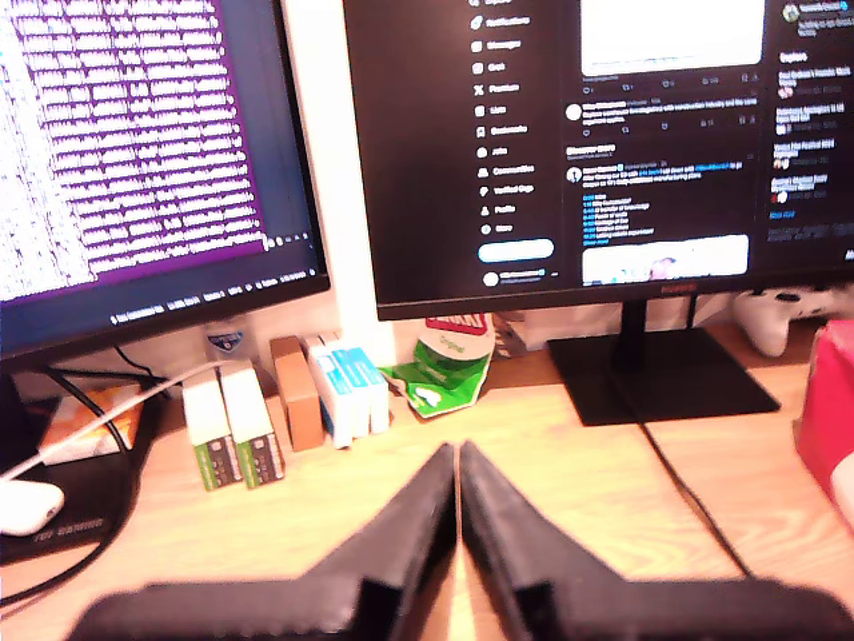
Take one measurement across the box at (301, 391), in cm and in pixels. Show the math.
Real span ≈ 3.1 cm
Edges: (281, 396), (315, 388)
Span in the image = sqrt((315 - 281)^2 + (396 - 388)^2) = 35 px
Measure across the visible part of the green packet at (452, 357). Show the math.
Real span ≈ 12.1 cm
Edges: (410, 403), (490, 318)
Span in the image = sqrt((490 - 410)^2 + (403 - 318)^2) = 117 px
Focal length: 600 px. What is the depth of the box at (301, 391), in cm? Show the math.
Depth = focal length * real span / span in the image = 600 * 3.1 / 35 = 53.1 cm
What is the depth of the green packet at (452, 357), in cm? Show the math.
Depth = focal length * real span / span in the image = 600 * 12.1 / 117 = 62.1 cm
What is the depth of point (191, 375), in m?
0.62
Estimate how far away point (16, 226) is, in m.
0.44
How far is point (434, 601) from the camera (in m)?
0.10
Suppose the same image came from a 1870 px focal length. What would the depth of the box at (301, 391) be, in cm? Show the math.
Depth = focal length * real span / span in the image = 1870 * 3.1 / 35 = 165.6 cm
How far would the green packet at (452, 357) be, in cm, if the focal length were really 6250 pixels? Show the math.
Depth = focal length * real span / span in the image = 6250 * 12.1 / 117 = 646.4 cm
